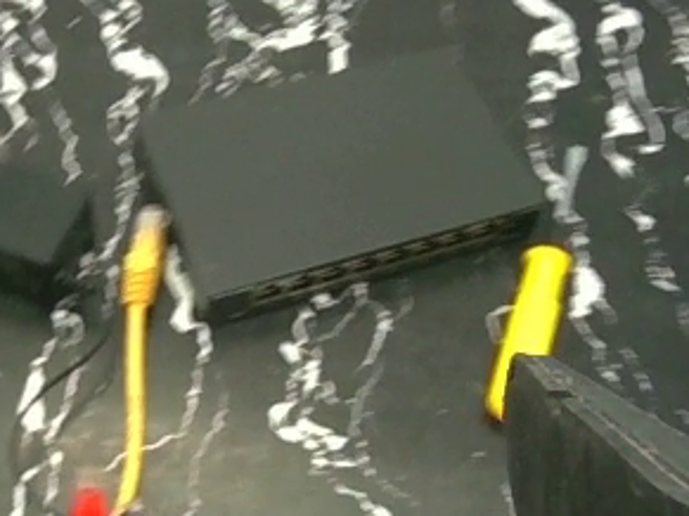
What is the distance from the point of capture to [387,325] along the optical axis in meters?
0.440

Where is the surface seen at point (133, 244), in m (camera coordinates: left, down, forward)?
(0.092, -0.006, 0.443)

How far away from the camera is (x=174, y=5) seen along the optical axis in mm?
532

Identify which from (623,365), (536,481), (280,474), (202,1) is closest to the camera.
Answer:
(536,481)

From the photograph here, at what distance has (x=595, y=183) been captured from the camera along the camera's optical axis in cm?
50.2

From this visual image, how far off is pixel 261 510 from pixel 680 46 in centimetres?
34.8

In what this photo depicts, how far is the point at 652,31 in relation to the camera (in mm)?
570

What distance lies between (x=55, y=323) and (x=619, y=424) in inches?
13.39

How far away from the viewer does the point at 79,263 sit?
0.426 meters

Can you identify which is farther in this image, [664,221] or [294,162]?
[664,221]

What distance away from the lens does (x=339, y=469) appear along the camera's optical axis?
1.311ft

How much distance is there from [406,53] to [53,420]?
0.264 metres

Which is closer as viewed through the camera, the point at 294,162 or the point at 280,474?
the point at 280,474

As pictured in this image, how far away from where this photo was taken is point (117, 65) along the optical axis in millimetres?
504

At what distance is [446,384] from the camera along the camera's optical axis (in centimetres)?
42.8

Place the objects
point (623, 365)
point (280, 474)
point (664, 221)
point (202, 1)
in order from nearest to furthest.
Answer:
1. point (280, 474)
2. point (623, 365)
3. point (664, 221)
4. point (202, 1)

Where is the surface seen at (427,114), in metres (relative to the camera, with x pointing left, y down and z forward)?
(-0.037, -0.066, 0.476)

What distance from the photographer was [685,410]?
1.436 feet

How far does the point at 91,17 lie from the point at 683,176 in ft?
1.004

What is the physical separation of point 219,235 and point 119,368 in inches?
2.66

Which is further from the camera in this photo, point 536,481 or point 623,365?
point 623,365

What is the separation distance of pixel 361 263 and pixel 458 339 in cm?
5.2

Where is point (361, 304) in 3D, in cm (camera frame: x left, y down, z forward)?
(-0.6, 2.0, 44.4)
